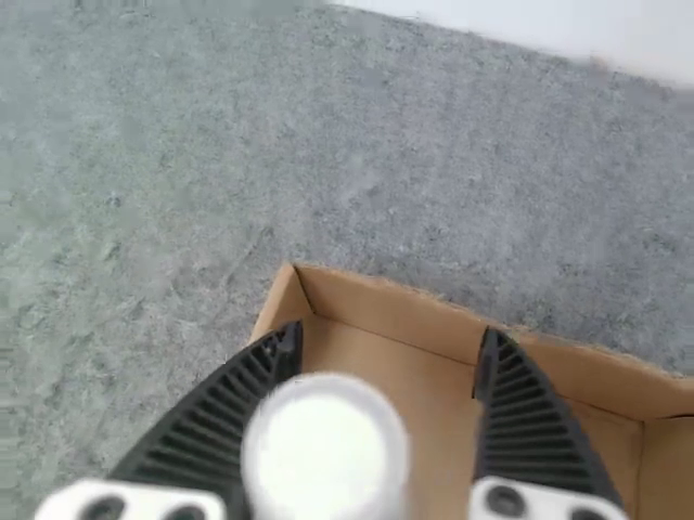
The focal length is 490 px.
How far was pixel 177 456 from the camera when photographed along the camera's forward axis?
0.089 m

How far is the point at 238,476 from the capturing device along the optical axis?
90 millimetres

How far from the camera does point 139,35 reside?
1.085ft

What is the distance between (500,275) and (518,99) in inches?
4.96

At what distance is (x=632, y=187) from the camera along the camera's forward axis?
290 millimetres

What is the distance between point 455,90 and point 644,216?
13.6 cm

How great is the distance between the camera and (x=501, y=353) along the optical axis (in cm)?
11.5

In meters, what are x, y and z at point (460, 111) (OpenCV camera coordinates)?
(0.066, -0.095, 0.310)

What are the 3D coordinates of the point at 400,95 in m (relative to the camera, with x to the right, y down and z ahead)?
(0.028, -0.106, 0.314)

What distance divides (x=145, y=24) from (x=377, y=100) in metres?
0.169

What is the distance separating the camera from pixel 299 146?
0.297 m

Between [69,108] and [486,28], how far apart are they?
28.2 cm

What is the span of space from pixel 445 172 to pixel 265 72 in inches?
5.32

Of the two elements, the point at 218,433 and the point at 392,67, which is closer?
the point at 218,433

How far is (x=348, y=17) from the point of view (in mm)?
342

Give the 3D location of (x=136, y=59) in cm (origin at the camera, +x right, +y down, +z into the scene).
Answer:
(-14.5, -13.3, 32.3)

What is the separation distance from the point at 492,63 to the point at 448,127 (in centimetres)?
6.3

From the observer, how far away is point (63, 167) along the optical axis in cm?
29.0

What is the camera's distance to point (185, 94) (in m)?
0.312

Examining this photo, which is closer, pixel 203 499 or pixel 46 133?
pixel 203 499

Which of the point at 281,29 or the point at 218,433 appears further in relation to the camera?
the point at 281,29
